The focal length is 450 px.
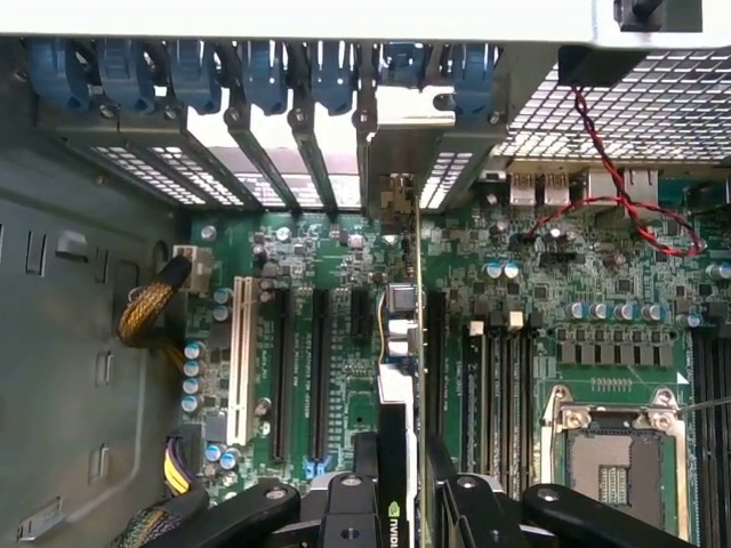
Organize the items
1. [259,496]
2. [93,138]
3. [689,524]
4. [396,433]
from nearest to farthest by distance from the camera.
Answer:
[259,496]
[396,433]
[93,138]
[689,524]

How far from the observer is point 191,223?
251mm

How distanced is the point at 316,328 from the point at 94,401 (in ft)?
0.35

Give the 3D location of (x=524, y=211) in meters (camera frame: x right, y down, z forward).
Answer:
(0.088, -0.037, 0.246)

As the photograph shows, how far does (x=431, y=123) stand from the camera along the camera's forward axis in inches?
5.28

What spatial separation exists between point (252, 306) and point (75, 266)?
88 mm

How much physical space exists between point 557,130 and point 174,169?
0.16m

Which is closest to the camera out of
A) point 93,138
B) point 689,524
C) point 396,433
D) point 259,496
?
point 259,496

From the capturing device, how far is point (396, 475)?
118mm

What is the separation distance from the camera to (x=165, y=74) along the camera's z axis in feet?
0.45

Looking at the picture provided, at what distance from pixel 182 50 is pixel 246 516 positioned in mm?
120

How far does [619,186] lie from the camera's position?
0.14 meters

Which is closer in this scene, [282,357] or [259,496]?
[259,496]

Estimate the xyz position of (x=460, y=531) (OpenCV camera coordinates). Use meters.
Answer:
(0.017, 0.046, 0.081)

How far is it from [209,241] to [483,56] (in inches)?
6.99

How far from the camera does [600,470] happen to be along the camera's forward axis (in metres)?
0.23

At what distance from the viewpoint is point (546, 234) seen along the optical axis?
240 mm

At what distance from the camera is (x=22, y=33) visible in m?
0.10

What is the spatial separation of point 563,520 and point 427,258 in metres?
0.17

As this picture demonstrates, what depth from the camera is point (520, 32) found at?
0.10m

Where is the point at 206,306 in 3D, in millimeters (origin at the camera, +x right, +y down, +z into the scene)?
(-86, 15, 245)

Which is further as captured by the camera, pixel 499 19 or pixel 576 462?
pixel 576 462

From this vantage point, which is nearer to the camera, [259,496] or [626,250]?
[259,496]
